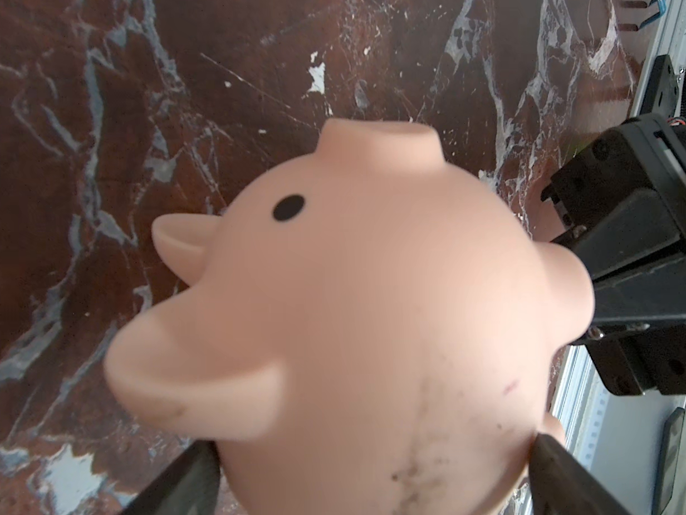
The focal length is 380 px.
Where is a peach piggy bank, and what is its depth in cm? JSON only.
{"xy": [358, 339], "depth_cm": 6.9}
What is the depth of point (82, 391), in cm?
11.7
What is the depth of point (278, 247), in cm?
7.7
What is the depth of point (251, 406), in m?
0.068
